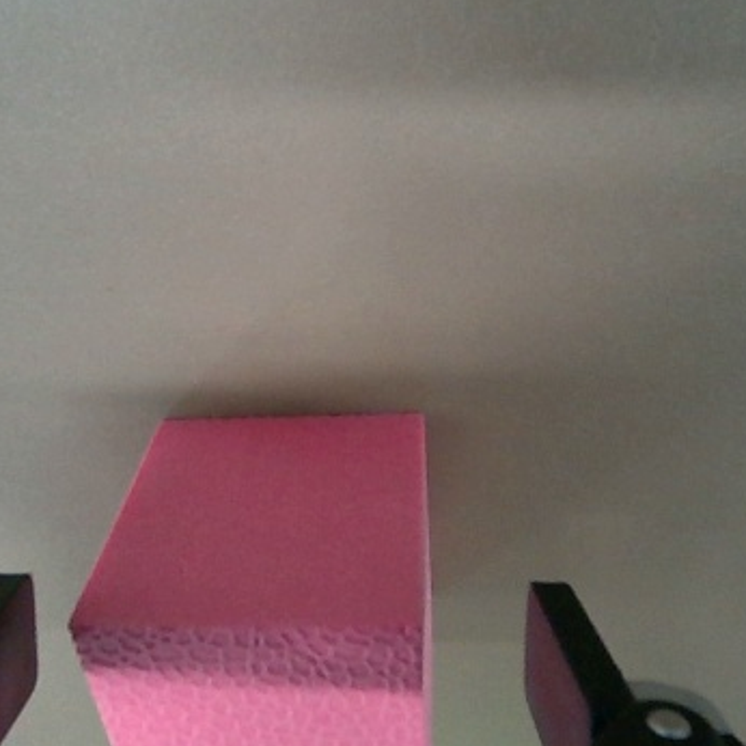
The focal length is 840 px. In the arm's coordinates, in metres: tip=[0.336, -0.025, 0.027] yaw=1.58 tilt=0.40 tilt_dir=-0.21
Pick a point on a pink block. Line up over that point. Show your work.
Pink block: at (249, 626)
Where the gripper would land: (281, 622)
Error right in the picture ≈ 0.000 m
Error up in the picture ≈ 0.027 m
Picture right, in the arm's axes = (cos(yaw), sin(yaw)) = (cos(1.58), sin(1.58)) = (-0.009, 1.000)
Picture up, in the arm's axes = (-sin(yaw), cos(yaw)) = (-1.000, -0.009)
Move = error right × picture right + error up × picture up = 0.000 × (-0.009, 1.000) + 0.027 × (-1.000, -0.009) = (-0.027, 0.000) m
Goal = tip + move = (0.336, -0.025) + (-0.027, 0.000) = (0.309, -0.025) m
Length of the move = √((-0.027)² + 0.000²) = 0.027 m
Lined up to begin with (within 0.02 m)? 0.027 ≥ 0.02, so no
